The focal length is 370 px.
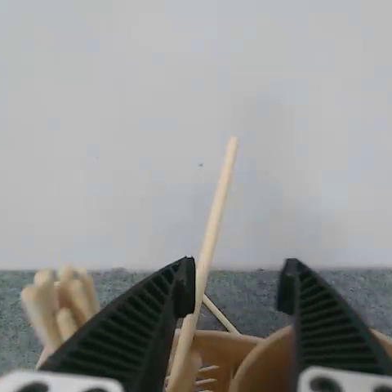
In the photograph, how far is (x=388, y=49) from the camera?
246mm

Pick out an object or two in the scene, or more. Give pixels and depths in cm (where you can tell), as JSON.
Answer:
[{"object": "wall", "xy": [218, 81], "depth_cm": 26.3}, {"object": "upright chopstick", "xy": [216, 203]}]

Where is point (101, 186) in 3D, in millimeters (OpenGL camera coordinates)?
(-82, 9, -327)

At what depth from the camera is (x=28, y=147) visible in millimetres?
303

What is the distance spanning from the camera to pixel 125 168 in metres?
0.315

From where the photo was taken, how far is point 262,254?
391 mm

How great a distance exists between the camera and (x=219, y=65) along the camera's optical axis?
25.6 cm

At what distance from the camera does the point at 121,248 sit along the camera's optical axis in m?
0.385

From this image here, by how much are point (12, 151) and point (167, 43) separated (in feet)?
0.509

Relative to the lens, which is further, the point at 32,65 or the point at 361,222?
the point at 361,222

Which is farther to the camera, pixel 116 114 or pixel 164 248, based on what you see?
pixel 164 248

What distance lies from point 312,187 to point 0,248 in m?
0.308

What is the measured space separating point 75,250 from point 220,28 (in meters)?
0.261

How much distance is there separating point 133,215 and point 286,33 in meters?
0.204

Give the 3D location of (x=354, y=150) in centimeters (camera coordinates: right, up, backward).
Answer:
(13.1, 3.7, -30.1)

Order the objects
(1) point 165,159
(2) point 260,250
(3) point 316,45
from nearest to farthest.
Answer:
(3) point 316,45 < (1) point 165,159 < (2) point 260,250

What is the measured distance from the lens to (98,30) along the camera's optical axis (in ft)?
0.797

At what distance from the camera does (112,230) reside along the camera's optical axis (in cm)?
36.6
